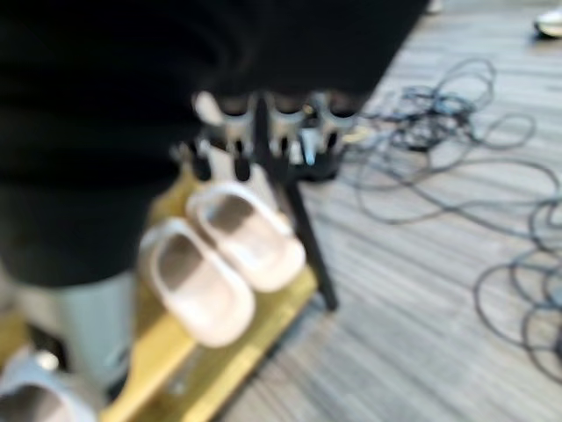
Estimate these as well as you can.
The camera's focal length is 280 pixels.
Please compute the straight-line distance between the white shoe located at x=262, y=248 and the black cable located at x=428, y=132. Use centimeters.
About 78.7 cm
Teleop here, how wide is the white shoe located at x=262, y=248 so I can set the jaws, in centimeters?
About 9.8 cm
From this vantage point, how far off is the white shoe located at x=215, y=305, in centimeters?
About 35.0 cm
